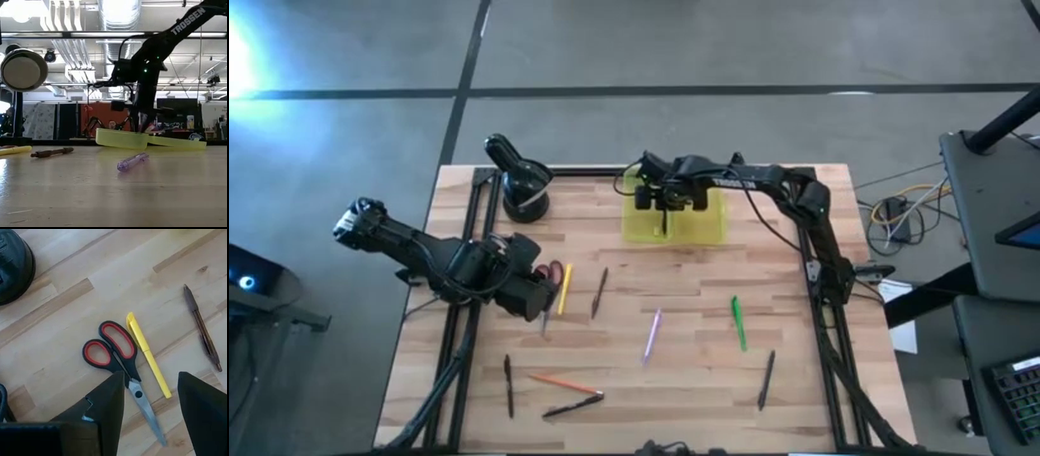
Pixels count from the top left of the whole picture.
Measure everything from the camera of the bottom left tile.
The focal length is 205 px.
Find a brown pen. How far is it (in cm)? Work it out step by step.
Position in the image: (203, 328)
Edges: (184, 286), (219, 371)
Apparent span = √((219 − 184)² + (371 − 286)²) = 92 px
Actual span ≈ 14.0 cm
Distance = focal length × actual span ÷ apparent span = 205 × 14.0 ÷ 92 = 31.2 cm
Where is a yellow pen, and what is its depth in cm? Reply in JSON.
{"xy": [154, 364], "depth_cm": 29.7}
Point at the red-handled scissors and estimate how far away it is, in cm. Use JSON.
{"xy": [129, 364], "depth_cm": 29.7}
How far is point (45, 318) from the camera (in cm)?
31.9
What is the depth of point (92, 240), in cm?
33.8
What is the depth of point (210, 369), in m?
0.301
